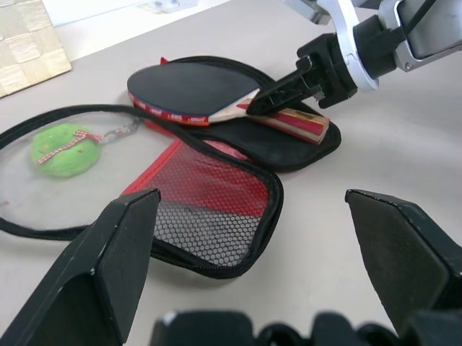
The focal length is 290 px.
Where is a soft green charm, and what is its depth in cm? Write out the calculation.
Position in the image: (65, 149)
Edges: (32, 146), (99, 154)
Span in pixels = sqrt((99 - 32)**2 + (154 - 146)**2) = 67 px
Actual span ~ 6.4 cm
Depth = focal length * actual span / span in pixels = 290 * 6.4 / 67 = 27.7 cm
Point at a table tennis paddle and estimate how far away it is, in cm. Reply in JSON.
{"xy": [193, 94], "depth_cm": 31.9}
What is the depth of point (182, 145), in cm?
26.0
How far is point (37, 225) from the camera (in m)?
0.204
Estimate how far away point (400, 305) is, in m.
0.073
